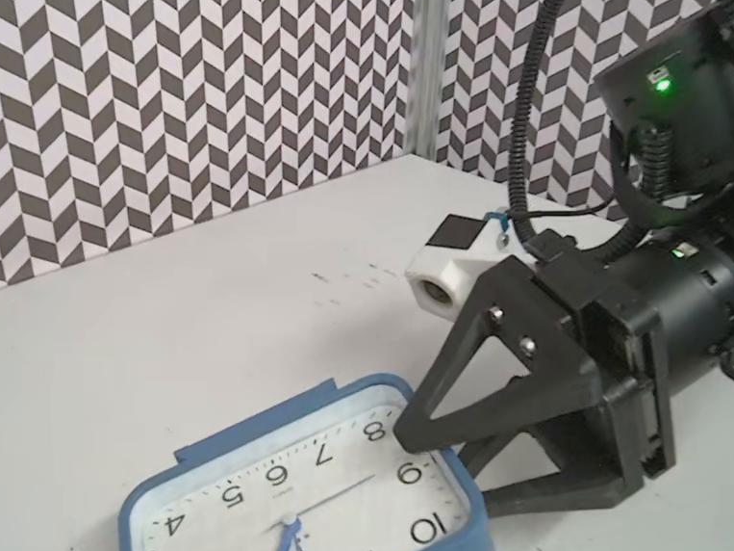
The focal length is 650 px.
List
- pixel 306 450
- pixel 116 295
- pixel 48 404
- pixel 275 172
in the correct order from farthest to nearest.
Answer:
1. pixel 275 172
2. pixel 116 295
3. pixel 48 404
4. pixel 306 450

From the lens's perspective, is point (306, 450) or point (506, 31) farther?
point (506, 31)

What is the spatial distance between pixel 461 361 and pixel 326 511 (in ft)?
0.271

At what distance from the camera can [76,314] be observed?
463mm

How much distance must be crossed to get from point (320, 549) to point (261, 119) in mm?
568

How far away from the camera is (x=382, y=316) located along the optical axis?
0.513m

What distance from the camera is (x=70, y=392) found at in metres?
0.394

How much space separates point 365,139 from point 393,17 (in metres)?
0.153

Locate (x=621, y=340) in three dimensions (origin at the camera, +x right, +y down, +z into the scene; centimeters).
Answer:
(8.7, 2.0, 25.9)

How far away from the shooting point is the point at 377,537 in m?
0.273

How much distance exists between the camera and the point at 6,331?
43.5 centimetres

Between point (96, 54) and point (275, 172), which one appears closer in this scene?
point (96, 54)

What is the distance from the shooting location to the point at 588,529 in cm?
35.9

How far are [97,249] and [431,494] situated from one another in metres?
0.475

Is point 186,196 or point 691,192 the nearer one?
point 691,192

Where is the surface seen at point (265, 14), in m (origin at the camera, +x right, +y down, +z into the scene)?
(-0.116, -0.277, 0.705)

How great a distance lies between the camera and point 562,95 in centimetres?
81.0

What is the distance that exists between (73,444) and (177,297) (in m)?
0.162

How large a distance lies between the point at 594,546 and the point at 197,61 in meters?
0.535

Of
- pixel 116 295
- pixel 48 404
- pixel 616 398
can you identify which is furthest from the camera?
pixel 116 295

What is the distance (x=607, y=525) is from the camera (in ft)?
1.186

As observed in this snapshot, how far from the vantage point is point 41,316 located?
0.454 meters

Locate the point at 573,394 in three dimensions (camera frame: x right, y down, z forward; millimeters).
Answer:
(70, 38, 257)
